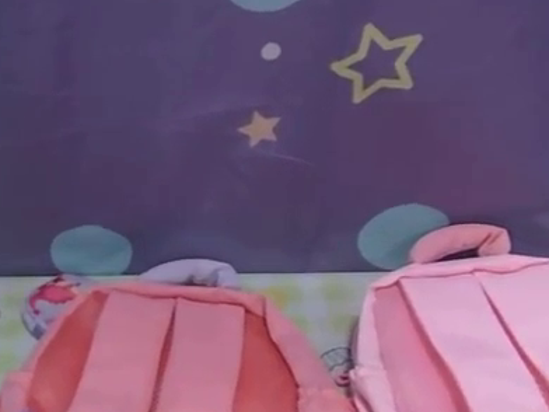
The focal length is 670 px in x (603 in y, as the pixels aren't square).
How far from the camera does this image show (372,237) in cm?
71.8

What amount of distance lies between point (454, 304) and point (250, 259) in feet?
0.651

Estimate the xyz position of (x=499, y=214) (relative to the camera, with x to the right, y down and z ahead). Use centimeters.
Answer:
(20.3, 1.3, 70.7)

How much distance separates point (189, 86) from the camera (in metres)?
0.579

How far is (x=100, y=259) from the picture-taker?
67.7 centimetres

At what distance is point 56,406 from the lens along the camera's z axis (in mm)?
487

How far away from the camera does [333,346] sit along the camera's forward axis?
2.073 feet

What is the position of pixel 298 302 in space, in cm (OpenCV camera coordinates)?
(2.5, 10.6, 68.7)

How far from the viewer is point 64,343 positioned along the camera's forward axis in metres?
0.544

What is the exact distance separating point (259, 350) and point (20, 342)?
0.751ft

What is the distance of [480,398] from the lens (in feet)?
1.779

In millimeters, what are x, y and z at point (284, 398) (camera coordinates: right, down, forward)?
(10, 169, 533)

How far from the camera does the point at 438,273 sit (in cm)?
66.1

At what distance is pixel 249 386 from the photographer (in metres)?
0.538
